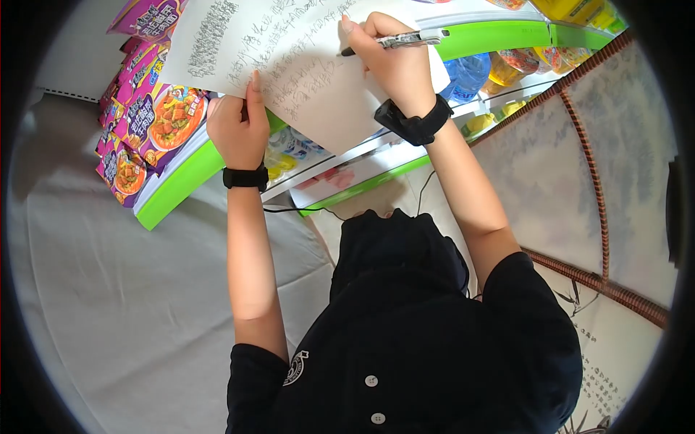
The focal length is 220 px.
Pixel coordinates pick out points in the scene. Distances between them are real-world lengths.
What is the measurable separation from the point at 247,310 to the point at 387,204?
1149 millimetres

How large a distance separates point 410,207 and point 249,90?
3.997ft

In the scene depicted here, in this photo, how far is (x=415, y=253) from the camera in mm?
413

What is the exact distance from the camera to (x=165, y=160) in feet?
0.82

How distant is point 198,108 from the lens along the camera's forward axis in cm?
21.9

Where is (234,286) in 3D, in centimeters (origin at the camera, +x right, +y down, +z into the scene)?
(-15.8, 10.5, 27.3)

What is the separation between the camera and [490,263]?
0.781ft

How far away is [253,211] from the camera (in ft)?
0.89

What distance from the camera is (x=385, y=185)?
132.0 centimetres

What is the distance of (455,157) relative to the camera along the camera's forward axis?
0.22m

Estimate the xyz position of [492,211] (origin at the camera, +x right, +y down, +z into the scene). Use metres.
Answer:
(0.197, -0.001, 0.253)

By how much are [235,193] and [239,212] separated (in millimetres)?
25

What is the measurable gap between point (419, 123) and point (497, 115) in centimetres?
120.9

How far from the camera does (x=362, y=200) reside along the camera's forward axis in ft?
4.52

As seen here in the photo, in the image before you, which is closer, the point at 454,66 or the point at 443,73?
the point at 443,73

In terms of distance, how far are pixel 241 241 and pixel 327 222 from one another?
1.13m

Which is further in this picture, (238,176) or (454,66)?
(454,66)

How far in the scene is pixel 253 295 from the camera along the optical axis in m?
0.27

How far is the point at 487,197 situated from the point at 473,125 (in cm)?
91.7

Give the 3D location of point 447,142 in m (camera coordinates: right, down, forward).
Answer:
(0.109, -0.075, 0.214)
